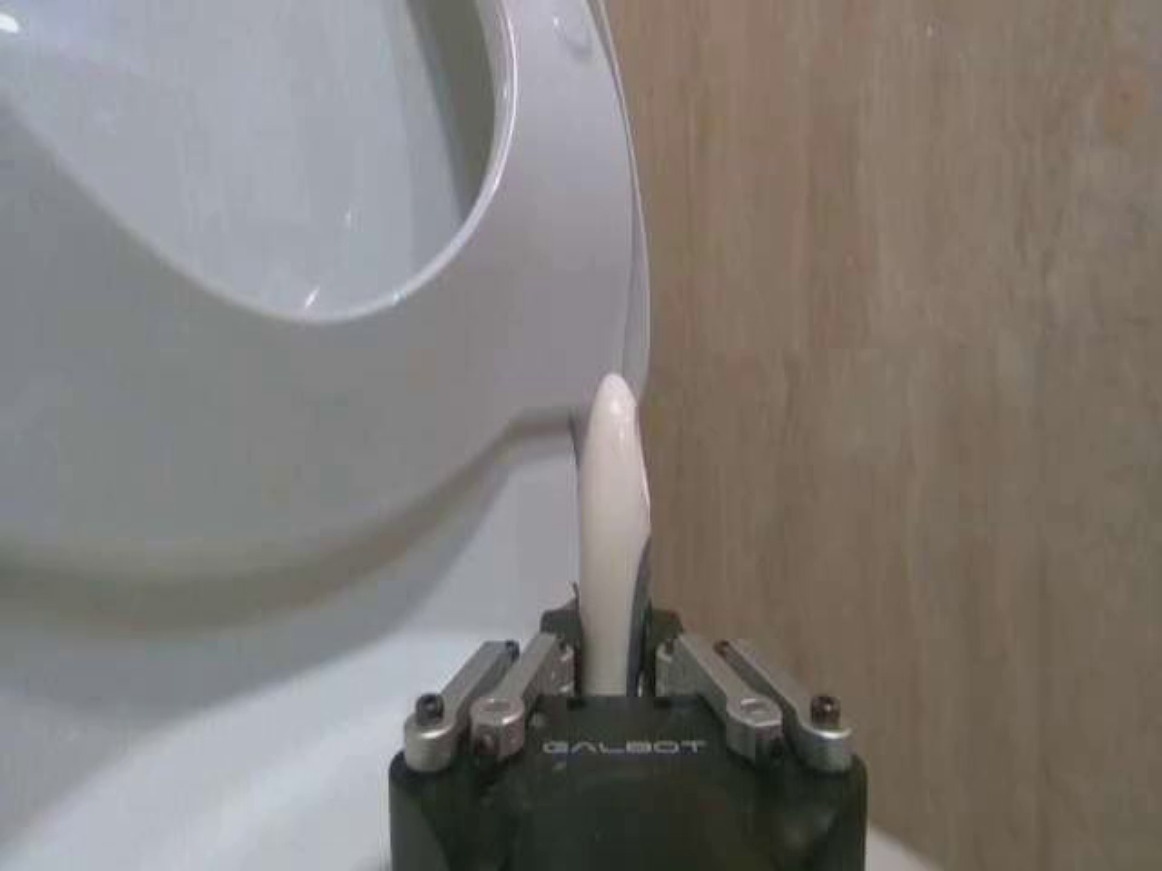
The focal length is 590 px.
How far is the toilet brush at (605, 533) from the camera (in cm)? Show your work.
Real span ~ 2.2 cm
Edges: (580, 534), (651, 533)
Span in pixels = sqrt((651 - 580)**2 + (534 - 533)**2) = 71 px
Distance from the camera = focal length * real span / span in pixels = 590 * 2.2 / 71 = 18.3 cm
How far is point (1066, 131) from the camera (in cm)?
42.5
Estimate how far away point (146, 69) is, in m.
0.219
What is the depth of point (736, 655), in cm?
15.6
